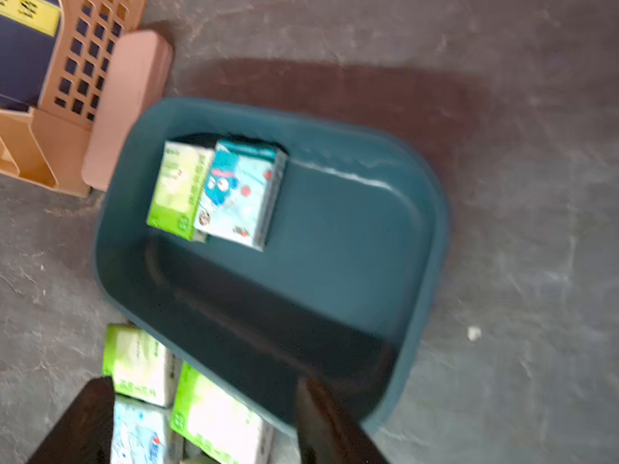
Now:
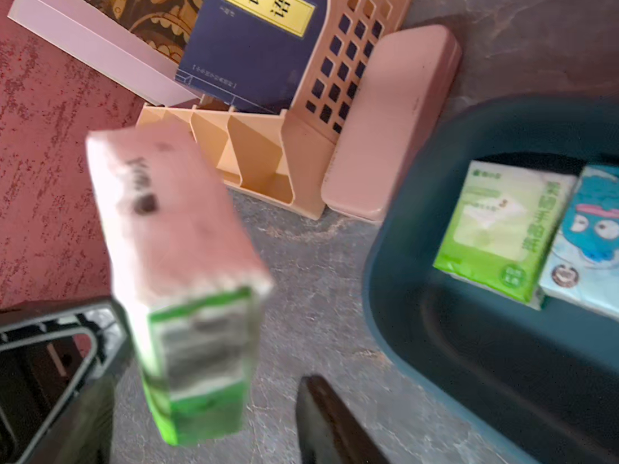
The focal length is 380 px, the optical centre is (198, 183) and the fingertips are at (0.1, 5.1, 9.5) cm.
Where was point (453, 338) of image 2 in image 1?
[167, 273]
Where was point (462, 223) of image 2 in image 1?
[160, 189]
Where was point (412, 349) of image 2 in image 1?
[129, 288]
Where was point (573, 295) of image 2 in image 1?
[207, 230]
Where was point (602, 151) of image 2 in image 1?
[229, 131]
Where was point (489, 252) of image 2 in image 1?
[172, 208]
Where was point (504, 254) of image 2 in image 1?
[179, 208]
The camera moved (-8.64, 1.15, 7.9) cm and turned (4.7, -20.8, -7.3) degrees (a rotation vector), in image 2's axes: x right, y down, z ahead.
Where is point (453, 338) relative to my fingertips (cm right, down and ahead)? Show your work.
Match in image 1: (167, 273)
Lens distortion: small
Without the rotation = (167, 273) rotated by (-4.7, 20.8, 7.3) degrees = (294, 315)
Disparity in x = 294 - 453 = -159 px
Pixels from centre = 294 - 198 = 96 px
Depth = (focal length * move right - pixels from centre * move ahead) / disparity = (380 * (-8.64) - 96 * 7.9) / (-159) = (-3283.2 - 758.4) / (-159) = -4041.6 / (-159) = 25.4 cm
Right of the camera ≈ 17.1 cm
Down from the camera ≈ 9.7 cm
Offset = (right, down, depth) - fingertips = (17.1, 9.7, 25.4) - (0.1, 5.1, 9.5) = (17.0, 4.6, 15.9) cm
Between the fingers? no
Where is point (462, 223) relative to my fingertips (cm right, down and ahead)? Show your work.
Match in image 1: (160, 189)
Lens distortion: small
Without the rotation = (160, 189) rotated by (-4.7, 20.8, 7.3) degrees = (298, 225)
Disparity in x = 298 - 462 = -164 px
Pixels from centre = 298 - 198 = 100 px
Depth = (focal length * move right - pixels from centre * move ahead) / disparity = (380 * (-8.64) - 100 * 7.9) / (-164) = (-3283.2 - 790) / (-164) = -4073.2 / (-164) = 24.8 cm
Right of the camera ≈ 17.2 cm
Down from the camera ≈ 2.4 cm
Offset = (right, down, depth) - fingertips = (17.2, 2.4, 24.8) - (0.1, 5.1, 9.5) = (17.1, -2.7, 15.3) cm
Between the fingers? no
